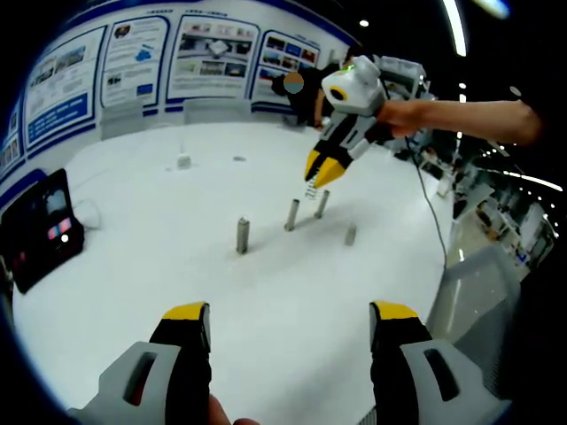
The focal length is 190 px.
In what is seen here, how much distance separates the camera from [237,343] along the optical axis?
15.7 cm

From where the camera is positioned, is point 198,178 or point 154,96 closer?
point 198,178

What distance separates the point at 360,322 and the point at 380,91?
0.306 meters

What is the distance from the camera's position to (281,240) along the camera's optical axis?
0.297 m

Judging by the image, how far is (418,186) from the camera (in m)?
0.814

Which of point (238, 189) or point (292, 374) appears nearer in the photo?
point (292, 374)

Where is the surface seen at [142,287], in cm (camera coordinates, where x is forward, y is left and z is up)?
(17.0, 17.9, -8.7)

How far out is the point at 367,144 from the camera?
220 millimetres

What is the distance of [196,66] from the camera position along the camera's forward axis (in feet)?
4.283

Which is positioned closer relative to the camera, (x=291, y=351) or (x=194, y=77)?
(x=291, y=351)

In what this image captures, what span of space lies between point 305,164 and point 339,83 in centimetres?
41.8

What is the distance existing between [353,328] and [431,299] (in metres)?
0.183

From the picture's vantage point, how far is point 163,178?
0.369 metres

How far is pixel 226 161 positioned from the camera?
49.8cm

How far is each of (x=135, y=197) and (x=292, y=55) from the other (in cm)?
260.4

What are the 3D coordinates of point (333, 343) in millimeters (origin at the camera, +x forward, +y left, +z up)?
(176, -54, -144)

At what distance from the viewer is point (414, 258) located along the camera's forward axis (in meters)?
0.327
